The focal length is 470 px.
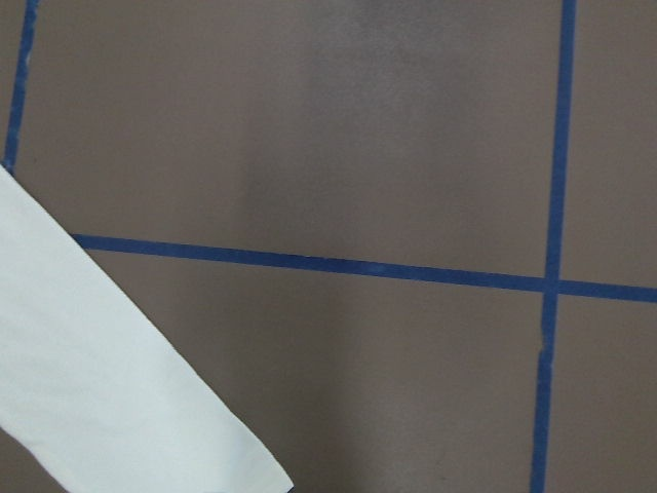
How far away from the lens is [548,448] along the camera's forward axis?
0.32 meters

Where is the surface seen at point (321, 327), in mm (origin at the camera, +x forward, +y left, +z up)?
(336, 6, -58)

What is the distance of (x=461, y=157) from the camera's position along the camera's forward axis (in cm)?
33.6

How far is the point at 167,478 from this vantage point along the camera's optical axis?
1.100ft

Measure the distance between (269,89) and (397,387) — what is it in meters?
0.23

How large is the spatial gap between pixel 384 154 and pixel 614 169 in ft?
0.52

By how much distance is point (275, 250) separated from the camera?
0.34 m

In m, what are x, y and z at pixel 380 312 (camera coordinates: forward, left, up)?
(0.334, -0.036, -0.048)

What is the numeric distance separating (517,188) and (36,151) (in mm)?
353

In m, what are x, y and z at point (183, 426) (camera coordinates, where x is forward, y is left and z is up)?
(0.337, 0.104, -0.129)

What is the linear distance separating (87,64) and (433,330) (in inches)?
12.64

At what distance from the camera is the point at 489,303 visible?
1.083ft

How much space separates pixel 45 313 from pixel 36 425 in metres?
0.08

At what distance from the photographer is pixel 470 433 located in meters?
0.33

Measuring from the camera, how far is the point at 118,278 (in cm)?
34.6

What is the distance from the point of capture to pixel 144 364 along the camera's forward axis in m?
0.34

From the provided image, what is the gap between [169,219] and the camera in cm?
34.5

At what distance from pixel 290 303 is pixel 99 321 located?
0.458 ft

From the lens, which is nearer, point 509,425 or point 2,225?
point 509,425

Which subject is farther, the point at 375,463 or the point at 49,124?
the point at 49,124
